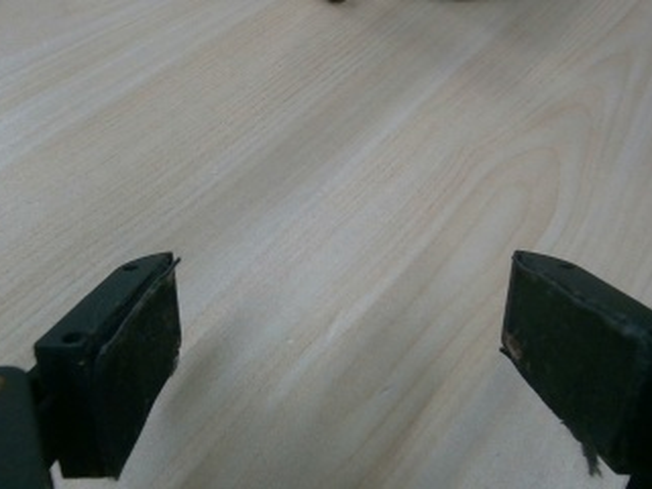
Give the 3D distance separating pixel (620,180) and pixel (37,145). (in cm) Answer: Approx. 20 centimetres.
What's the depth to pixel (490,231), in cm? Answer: Approx. 14 centimetres.
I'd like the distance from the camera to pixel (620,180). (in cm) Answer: Approx. 16 centimetres.
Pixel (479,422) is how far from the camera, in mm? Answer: Approx. 115 millimetres.
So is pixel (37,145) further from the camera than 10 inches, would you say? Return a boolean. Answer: False
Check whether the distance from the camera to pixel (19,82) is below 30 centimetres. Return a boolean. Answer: True
